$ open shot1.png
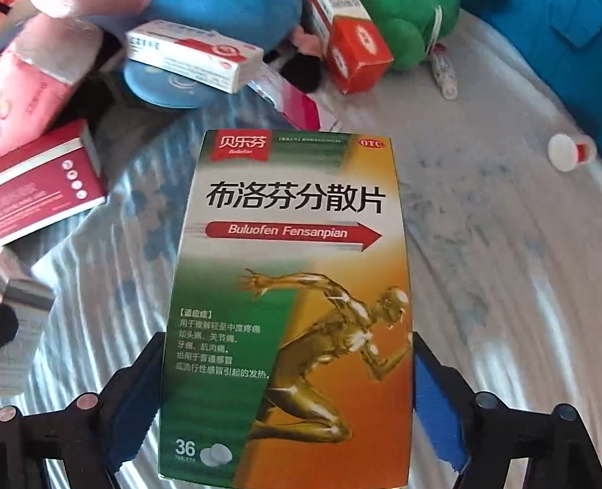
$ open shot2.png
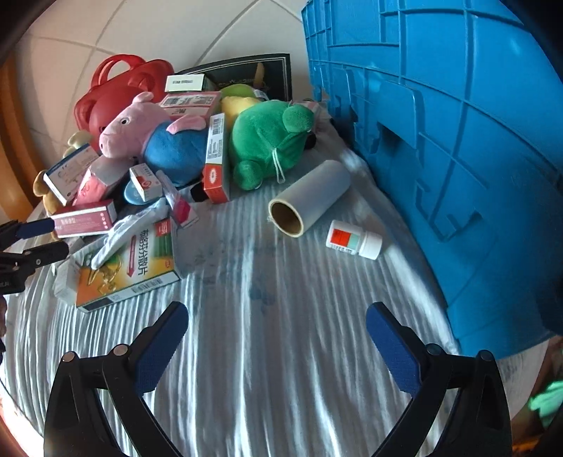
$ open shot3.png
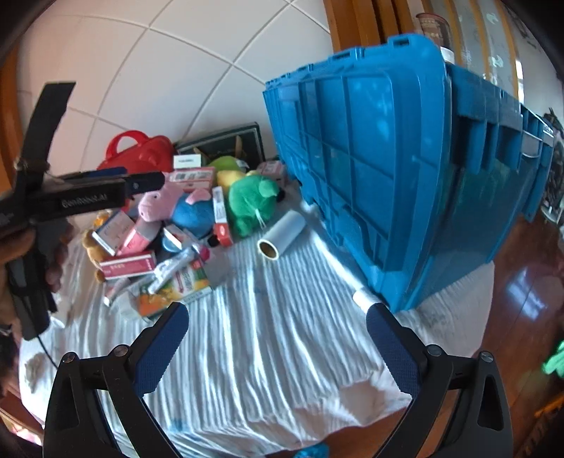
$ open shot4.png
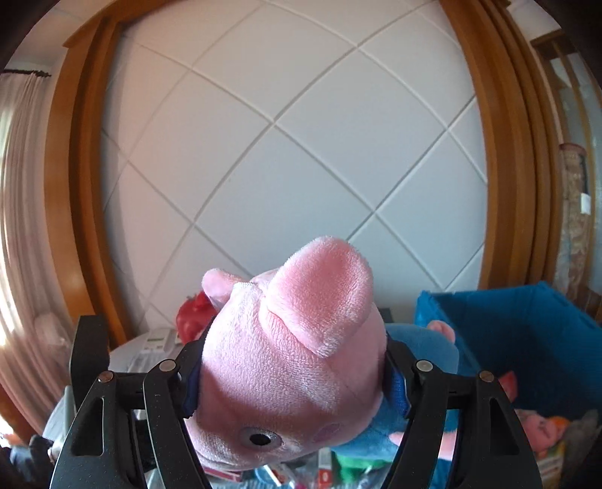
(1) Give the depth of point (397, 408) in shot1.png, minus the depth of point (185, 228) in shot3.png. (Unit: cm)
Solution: -34.6 centimeters
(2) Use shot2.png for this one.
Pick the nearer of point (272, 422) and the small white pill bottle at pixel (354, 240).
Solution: point (272, 422)
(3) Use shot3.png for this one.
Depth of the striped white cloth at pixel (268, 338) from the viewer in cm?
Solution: 26.8 centimeters
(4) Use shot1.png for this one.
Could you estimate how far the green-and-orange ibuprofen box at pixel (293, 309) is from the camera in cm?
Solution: 9.7 centimeters
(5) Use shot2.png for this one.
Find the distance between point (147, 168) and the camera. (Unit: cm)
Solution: 24.2 centimeters
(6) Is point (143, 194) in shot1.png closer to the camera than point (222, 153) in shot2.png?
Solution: yes
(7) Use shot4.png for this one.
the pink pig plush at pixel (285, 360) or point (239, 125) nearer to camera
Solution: the pink pig plush at pixel (285, 360)
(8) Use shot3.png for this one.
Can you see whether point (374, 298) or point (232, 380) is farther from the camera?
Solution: point (374, 298)
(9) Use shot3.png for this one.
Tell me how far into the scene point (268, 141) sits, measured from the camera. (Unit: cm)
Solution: 87.7 centimeters
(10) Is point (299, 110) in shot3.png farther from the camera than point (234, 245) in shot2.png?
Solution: yes
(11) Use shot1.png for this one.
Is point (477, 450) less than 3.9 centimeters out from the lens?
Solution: no
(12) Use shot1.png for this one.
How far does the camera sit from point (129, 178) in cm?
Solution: 14.3 centimeters
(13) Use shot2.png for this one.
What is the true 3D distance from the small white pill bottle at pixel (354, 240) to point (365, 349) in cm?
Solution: 9.6 centimeters
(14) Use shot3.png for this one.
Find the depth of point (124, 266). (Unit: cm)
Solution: 38.4 centimeters
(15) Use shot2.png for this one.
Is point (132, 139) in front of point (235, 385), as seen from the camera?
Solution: no
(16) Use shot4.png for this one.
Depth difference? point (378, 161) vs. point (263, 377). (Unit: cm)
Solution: 57.2 centimeters
